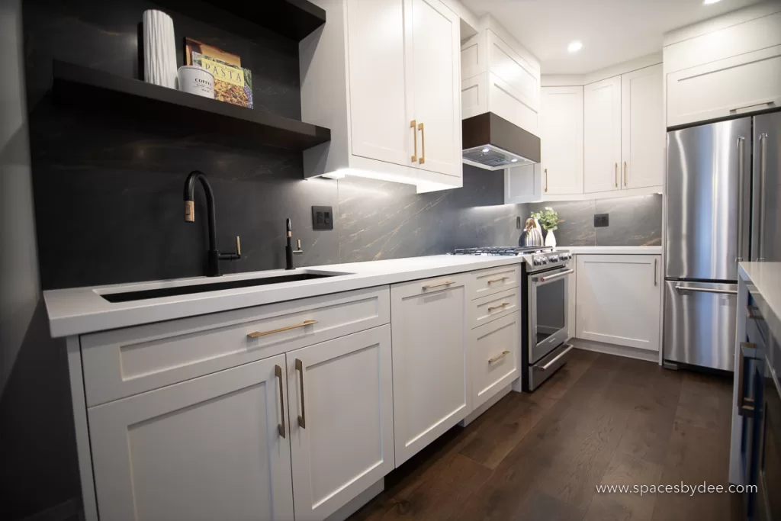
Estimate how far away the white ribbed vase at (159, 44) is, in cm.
117.9
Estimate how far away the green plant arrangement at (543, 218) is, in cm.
339.8
